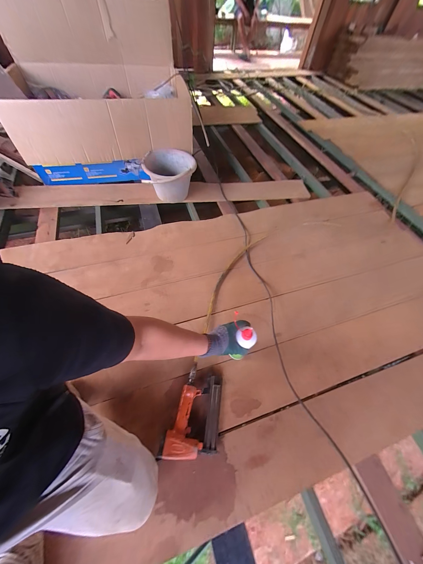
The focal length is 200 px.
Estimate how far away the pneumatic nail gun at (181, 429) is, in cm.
63.4
